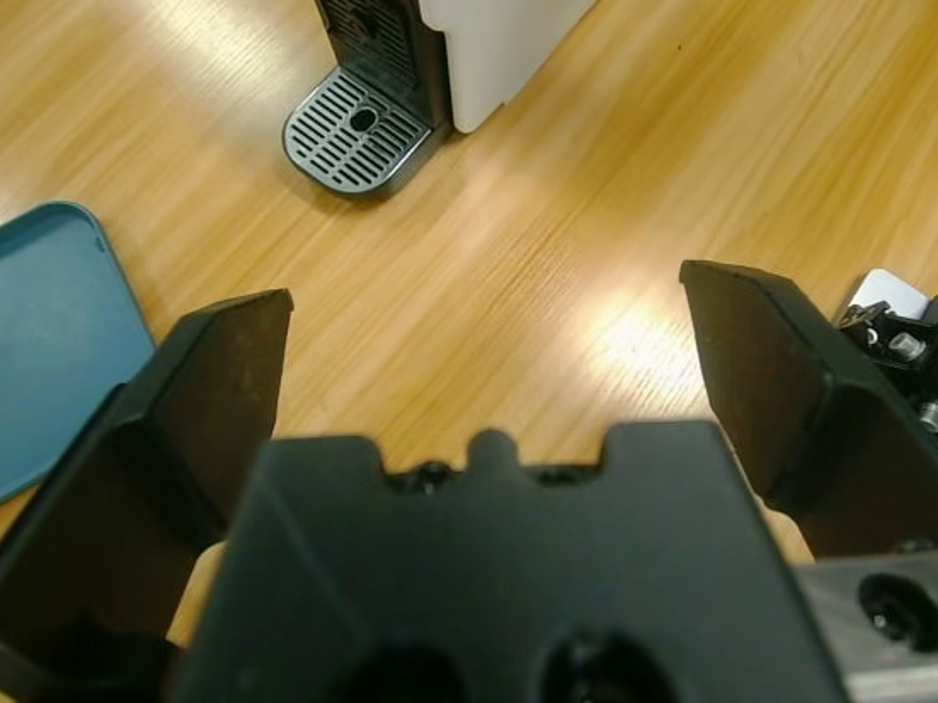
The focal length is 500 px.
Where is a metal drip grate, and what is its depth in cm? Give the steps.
Pixel: (348, 137)
Edges: (301, 105), (397, 170)
Span in the image = √((397 − 301)² + (170 − 105)²) = 116 px
Real span ≈ 8.1 cm
Depth = focal length × real span / span in the image = 500 × 8.1 / 116 = 34.9 cm
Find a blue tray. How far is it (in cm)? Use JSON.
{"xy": [34, 319], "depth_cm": 32.5}
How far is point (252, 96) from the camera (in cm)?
37.1
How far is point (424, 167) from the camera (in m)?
0.356
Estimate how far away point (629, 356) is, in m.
0.322
